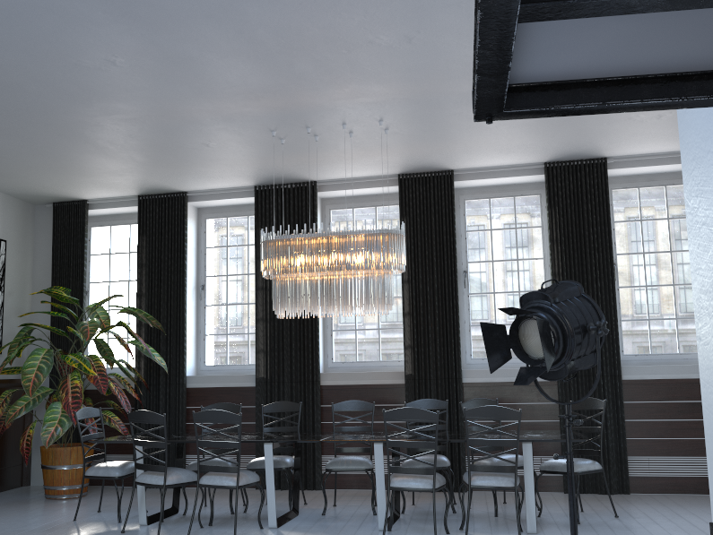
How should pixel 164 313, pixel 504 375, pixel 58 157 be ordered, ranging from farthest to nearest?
1. pixel 164 313
2. pixel 504 375
3. pixel 58 157

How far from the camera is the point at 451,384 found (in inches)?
320

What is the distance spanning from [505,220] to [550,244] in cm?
73

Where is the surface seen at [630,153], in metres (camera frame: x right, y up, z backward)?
(2.73, 1.14, -7.92)

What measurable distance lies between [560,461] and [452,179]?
3.21m

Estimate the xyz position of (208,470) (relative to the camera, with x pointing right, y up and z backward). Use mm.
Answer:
(-1127, -1543, -6074)

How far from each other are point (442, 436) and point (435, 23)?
3.15m

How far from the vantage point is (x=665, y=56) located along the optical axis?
2.01m

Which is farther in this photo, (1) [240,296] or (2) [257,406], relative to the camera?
(1) [240,296]

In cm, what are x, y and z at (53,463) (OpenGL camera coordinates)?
(-307, -199, -805)

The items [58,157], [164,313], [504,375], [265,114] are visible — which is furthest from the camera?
[164,313]

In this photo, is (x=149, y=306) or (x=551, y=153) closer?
(x=551, y=153)

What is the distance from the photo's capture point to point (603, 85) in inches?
85.4

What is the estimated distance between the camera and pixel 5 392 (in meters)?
8.20

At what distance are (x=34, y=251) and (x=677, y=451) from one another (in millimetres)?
7476

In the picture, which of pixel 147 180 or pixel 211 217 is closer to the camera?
pixel 147 180

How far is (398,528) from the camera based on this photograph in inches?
245

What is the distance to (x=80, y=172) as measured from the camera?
8.15 metres

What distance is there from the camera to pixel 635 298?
823cm

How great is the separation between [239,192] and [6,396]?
3262mm

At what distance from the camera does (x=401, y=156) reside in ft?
25.6

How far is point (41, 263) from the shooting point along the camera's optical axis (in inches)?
375

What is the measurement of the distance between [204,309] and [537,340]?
259 inches
